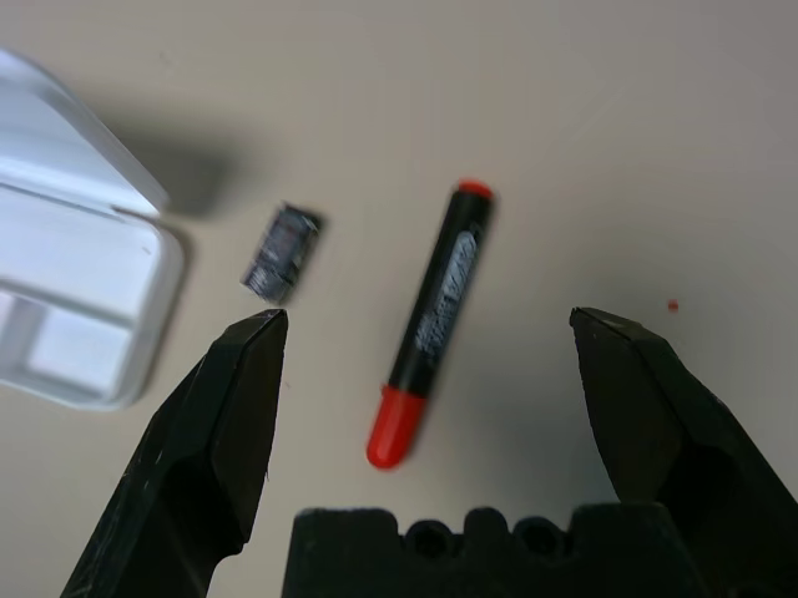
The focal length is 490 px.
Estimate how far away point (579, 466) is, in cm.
19.5
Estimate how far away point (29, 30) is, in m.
0.260
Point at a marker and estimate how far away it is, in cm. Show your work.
Pixel: (429, 325)
Edge pixels: (379, 469), (481, 182)
Size in the image = sqrt((481 - 379)**2 + (469 - 182)**2) = 305 px
True size ~ 12.7 cm
Depth = focal length * true size / size in the image = 490 * 12.7 / 305 = 20.4 cm
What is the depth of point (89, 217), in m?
0.232
